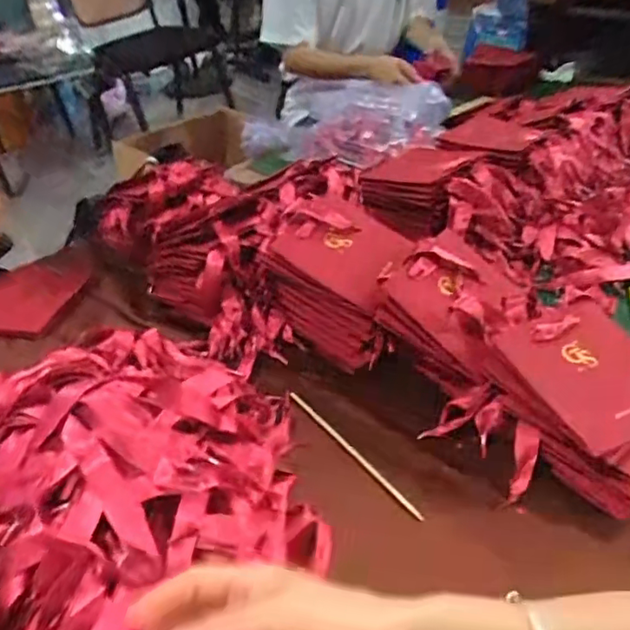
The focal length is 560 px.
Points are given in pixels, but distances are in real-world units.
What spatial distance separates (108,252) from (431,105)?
0.671 metres

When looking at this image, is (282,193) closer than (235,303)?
No

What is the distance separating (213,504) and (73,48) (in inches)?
91.76

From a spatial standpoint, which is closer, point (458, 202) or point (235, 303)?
point (235, 303)

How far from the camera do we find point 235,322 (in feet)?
2.181

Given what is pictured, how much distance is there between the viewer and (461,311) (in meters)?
0.561

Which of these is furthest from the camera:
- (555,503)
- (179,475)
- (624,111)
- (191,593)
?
(624,111)

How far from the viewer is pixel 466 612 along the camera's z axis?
0.294 metres

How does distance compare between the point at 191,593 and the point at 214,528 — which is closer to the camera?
the point at 191,593

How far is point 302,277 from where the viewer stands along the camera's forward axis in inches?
25.09

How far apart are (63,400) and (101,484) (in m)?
0.083

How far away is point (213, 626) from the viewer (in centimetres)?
26.5

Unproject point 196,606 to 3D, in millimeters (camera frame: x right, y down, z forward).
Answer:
(-60, 147, 284)

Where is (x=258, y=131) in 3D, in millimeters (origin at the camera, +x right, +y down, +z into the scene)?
(-112, -363, 1116)

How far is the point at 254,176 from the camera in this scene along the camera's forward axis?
1.103 metres

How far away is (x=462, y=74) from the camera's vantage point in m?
1.443

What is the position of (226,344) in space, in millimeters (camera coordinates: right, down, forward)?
(-107, 36, 678)

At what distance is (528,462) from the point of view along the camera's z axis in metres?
0.515

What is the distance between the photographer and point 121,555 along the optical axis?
397 millimetres

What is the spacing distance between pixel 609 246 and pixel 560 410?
370 millimetres

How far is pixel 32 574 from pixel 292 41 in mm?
1250

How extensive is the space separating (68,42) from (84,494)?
2.308 m

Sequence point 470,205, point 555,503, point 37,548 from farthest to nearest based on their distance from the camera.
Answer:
point 470,205
point 555,503
point 37,548
